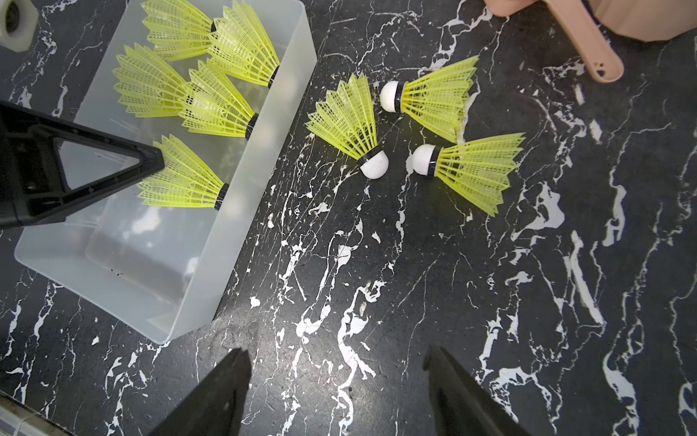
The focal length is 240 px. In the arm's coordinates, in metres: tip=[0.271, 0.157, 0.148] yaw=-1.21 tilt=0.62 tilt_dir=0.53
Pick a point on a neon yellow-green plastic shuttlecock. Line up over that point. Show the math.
Neon yellow-green plastic shuttlecock: pixel (149, 87)
Where the gripper would land: (357, 301)
Gap right in the picture ≈ -0.188 m
Gap up in the picture ≈ 0.182 m
Picture right, in the arm's axes = (cos(yaw), sin(yaw)) = (cos(-1.21), sin(-1.21)) = (0.353, -0.936)
Picture up, in the arm's axes = (-sin(yaw), cos(yaw)) = (0.936, 0.353)
Move = gap right * picture right + gap up * picture up = -0.188 * (0.353, -0.936) + 0.182 * (0.936, 0.353) = (0.104, 0.240) m
Goal = tip + move = (0.271, 0.157) + (0.104, 0.240) = (0.375, 0.397) m
Distance to move = sqrt(0.104^2 + 0.240^2) = 0.262 m
Already lined up (within 0.02 m)? 0.262 >= 0.02, so no
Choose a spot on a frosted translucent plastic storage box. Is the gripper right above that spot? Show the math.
Frosted translucent plastic storage box: pixel (149, 261)
Where the gripper would land: (357, 301)
Gap right in the picture ≈ -0.222 m
Gap up in the picture ≈ 0.034 m
Picture right, in the arm's axes = (cos(yaw), sin(yaw)) = (cos(-1.21), sin(-1.21)) = (0.353, -0.936)
Picture up, in the arm's axes = (-sin(yaw), cos(yaw)) = (0.936, 0.353)
Move = gap right * picture right + gap up * picture up = -0.222 * (0.353, -0.936) + 0.034 * (0.936, 0.353) = (-0.047, 0.220) m
Goal = tip + move = (0.271, 0.157) + (-0.047, 0.220) = (0.224, 0.377) m
Distance to move = sqrt((-0.047)^2 + 0.220^2) = 0.225 m
Lined up (within 0.02 m)? 0.225 >= 0.02, so no
